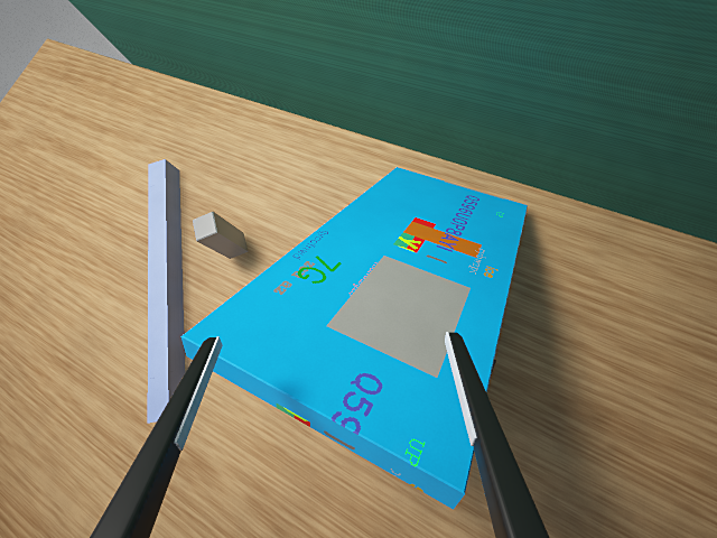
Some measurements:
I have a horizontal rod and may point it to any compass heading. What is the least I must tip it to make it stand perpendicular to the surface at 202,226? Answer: About 90 deg
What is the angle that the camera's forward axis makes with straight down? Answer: About 19 deg
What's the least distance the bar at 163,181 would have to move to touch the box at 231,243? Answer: About 49 millimetres
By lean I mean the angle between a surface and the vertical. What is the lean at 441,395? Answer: About 49 deg
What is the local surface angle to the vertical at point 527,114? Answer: About 0 deg
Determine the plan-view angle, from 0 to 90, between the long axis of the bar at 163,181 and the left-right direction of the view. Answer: About 80 deg
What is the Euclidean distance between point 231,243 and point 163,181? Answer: About 114 millimetres
